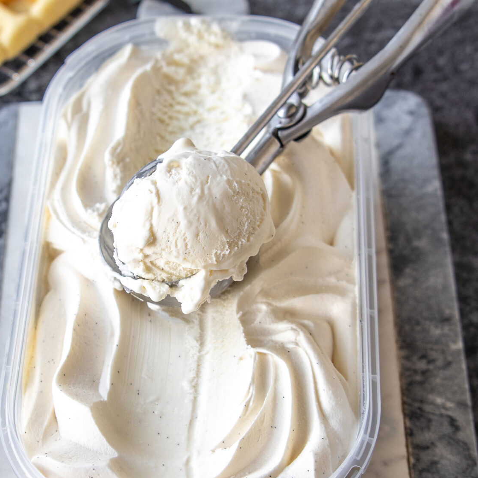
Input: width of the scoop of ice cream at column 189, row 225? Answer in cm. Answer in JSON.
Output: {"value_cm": 5.4}
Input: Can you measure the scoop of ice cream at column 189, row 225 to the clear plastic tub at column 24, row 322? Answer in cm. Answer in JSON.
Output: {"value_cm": 7.0}
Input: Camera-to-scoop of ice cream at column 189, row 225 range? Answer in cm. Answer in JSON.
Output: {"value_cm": 35.8}
